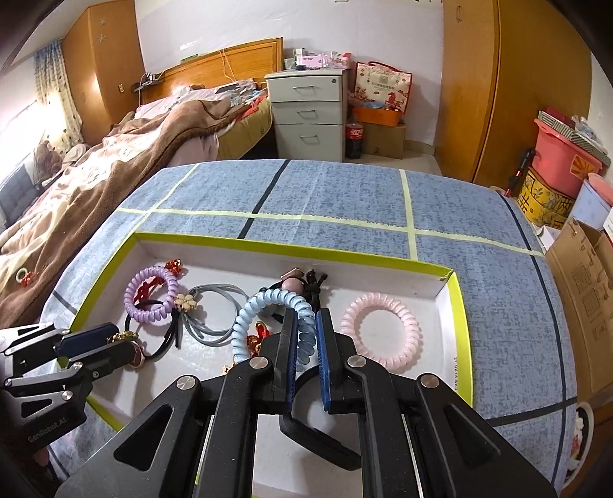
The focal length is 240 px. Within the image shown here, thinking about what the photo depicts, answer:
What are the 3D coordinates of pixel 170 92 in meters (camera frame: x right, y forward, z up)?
(-1.135, 1.389, 1.392)

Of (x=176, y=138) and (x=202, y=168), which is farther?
(x=176, y=138)

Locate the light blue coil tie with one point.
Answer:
(264, 312)

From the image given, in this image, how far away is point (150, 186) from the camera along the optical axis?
0.31m

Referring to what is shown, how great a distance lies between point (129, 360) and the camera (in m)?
0.12

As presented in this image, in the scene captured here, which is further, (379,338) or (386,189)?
(386,189)

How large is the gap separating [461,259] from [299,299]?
15.1 cm

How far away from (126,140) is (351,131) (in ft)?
4.34

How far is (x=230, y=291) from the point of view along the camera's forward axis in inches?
6.70

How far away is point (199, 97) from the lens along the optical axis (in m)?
1.16

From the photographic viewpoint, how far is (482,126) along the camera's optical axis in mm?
592

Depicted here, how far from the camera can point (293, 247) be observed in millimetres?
156

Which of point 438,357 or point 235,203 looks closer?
point 438,357

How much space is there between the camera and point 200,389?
0.06 meters

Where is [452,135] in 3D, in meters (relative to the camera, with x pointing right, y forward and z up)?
(0.762, 0.921, 0.626)

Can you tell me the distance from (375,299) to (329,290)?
0.03m

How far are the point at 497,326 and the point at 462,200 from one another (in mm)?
161

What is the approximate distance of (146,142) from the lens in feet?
2.61
